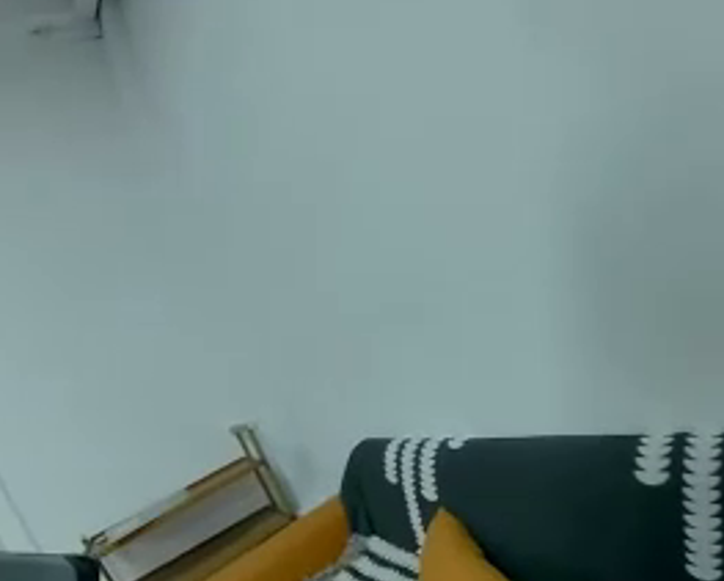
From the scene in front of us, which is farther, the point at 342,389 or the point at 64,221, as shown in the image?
the point at 64,221

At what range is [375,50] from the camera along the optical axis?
0.729m

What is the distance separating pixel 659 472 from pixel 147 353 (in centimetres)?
163.4

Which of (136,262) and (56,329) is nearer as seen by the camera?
(56,329)

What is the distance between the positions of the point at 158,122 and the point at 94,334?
83.3 cm

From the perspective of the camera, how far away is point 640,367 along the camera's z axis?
19.00 inches

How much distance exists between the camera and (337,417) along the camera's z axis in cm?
113.7

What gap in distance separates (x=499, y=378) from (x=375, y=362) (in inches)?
13.02

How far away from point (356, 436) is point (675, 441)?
0.820m

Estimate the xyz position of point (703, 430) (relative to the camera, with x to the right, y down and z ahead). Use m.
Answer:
(0.442, 0.154, 0.412)

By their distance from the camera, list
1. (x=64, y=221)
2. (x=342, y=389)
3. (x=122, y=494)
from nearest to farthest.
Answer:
(x=342, y=389) → (x=122, y=494) → (x=64, y=221)

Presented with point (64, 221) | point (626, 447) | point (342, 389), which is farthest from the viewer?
point (64, 221)

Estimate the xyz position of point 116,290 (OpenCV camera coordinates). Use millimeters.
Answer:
(-928, -40, 1537)

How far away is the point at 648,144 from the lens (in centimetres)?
43.8

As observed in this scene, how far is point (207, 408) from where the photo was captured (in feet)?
5.128

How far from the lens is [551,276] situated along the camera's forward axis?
57.0cm

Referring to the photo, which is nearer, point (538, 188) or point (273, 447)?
point (538, 188)

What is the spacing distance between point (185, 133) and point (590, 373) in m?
1.432

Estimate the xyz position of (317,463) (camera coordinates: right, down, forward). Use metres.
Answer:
(-0.162, 0.578, 1.330)

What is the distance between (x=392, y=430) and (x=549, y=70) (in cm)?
78.5

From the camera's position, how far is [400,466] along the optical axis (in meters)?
0.869

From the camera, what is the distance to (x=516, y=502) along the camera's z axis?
1.985 ft

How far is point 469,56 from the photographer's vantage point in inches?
23.52
